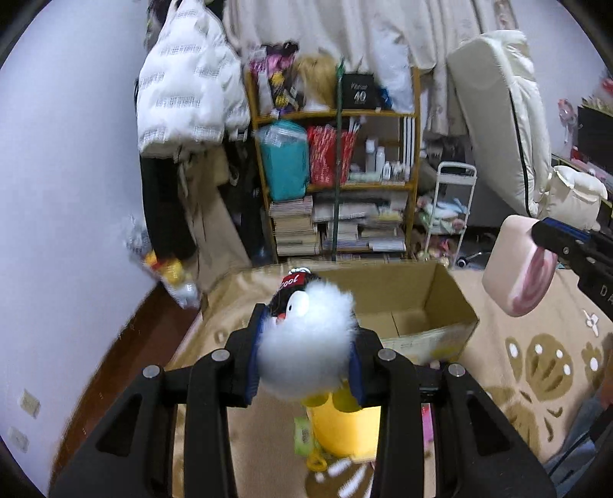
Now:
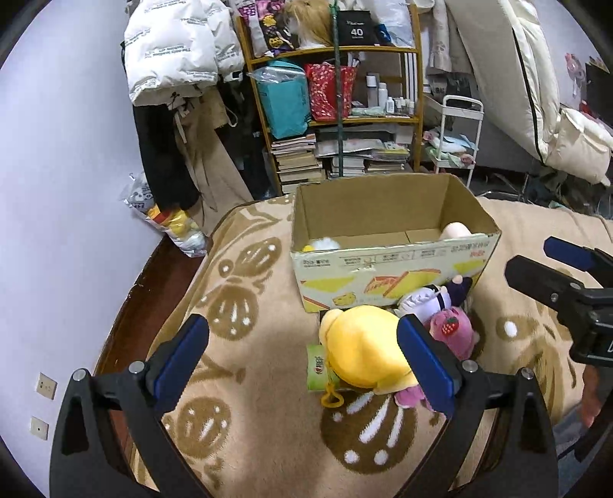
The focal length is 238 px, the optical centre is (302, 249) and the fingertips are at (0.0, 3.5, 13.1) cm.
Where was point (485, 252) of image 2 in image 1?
[463, 338]
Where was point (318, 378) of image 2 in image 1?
[304, 446]
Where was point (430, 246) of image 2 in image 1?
[408, 340]
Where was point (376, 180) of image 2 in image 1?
[366, 269]
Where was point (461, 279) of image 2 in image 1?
[437, 363]
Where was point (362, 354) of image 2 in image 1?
[342, 430]
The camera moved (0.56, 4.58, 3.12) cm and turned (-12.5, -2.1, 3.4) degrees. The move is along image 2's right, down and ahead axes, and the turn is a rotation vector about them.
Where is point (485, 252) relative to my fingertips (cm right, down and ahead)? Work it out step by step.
In image 1: (463, 338)
Lens distortion: too large to triangulate
Depth ~ 22.0 cm
Right of the camera ~ 21.8 cm
Down from the camera ~ 0.4 cm
Offset = (right, down, depth) - fingertips = (21.8, 0.4, 22.0) - (0.0, 3.5, 13.1) = (21.8, -3.1, 8.9) cm
Between the fingers? no
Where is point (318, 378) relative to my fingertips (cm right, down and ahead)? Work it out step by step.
In image 1: (304, 446)
Lens distortion: too large to triangulate
Depth ~ 21.4 cm
Right of the camera ~ 1.6 cm
Down from the camera ~ 13.0 cm
Offset = (right, down, depth) - fingertips = (1.6, 13.0, 21.4) - (0.0, 3.5, 13.1) = (1.6, 9.5, 8.3) cm
Between the fingers? no
